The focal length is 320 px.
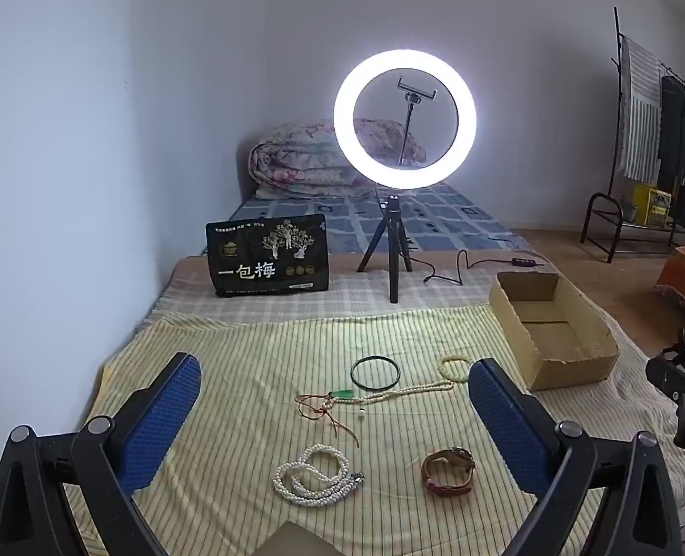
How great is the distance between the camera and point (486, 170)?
5.877ft

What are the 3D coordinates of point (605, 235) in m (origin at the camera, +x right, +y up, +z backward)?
(2.045, 0.300, -1.884)

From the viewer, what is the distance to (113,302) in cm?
44.5

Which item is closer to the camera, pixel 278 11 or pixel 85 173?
pixel 85 173

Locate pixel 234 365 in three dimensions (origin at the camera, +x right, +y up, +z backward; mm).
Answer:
(-159, -131, -451)

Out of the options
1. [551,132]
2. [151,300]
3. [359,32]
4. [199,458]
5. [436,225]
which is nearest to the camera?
[199,458]

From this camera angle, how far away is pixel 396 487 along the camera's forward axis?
0.962 feet

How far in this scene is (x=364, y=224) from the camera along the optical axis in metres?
1.055

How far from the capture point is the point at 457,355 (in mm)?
474

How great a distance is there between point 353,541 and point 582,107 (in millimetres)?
2531

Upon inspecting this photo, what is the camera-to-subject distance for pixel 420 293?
2.115 feet

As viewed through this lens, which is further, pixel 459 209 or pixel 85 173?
pixel 459 209

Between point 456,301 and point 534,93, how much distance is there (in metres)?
1.796

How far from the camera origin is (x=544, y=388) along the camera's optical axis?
1.281ft

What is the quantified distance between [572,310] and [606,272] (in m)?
1.399

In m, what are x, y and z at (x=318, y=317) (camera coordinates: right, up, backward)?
(-0.042, -0.070, -0.570)

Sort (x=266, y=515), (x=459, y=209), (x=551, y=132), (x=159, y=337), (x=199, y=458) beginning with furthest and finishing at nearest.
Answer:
(x=551, y=132) → (x=459, y=209) → (x=159, y=337) → (x=199, y=458) → (x=266, y=515)

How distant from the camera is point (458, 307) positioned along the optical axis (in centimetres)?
59.8

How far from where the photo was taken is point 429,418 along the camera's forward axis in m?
0.374

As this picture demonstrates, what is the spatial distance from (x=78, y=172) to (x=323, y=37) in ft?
5.157

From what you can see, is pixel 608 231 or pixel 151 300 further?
pixel 608 231

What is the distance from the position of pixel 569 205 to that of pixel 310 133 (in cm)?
191.7

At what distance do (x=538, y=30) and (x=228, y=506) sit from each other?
248.5cm
